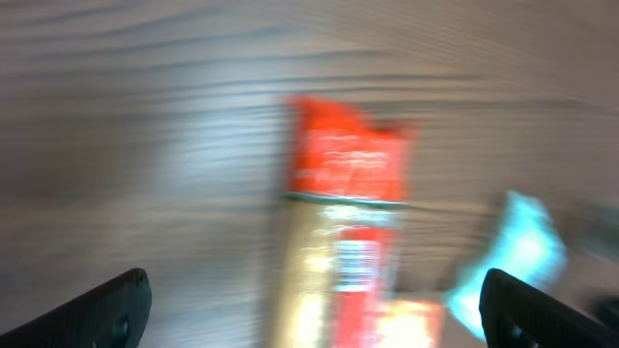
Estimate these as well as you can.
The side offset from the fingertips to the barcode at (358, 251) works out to 3 centimeters to the right.
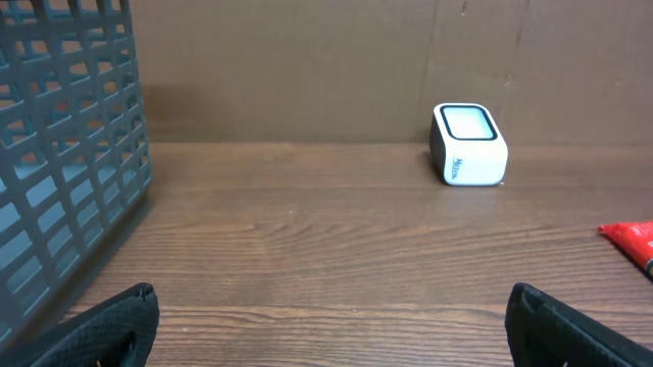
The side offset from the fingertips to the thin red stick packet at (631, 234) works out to 33 centimeters to the right.
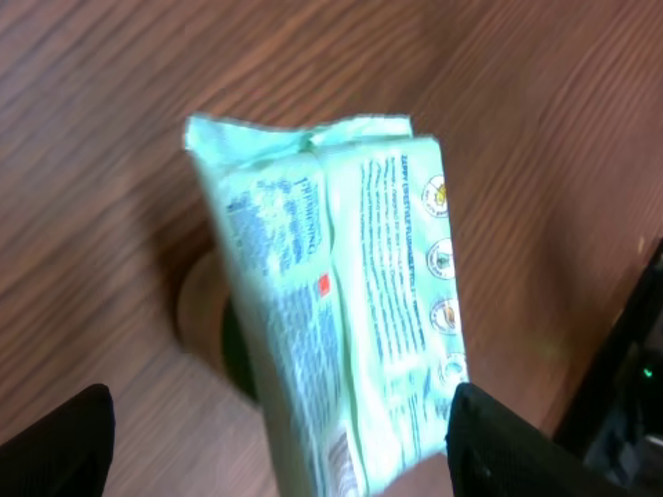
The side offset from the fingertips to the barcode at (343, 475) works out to 2 centimeters to the right.
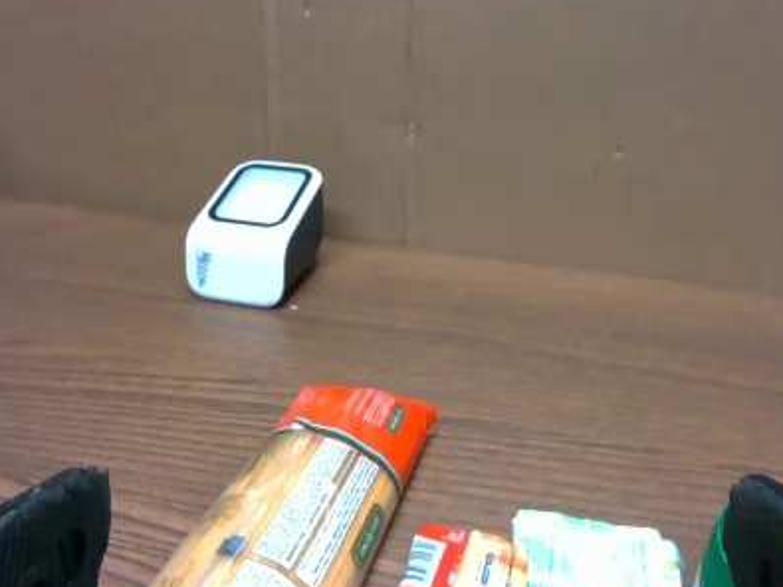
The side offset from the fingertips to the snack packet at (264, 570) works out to 6 centimeters to the left.
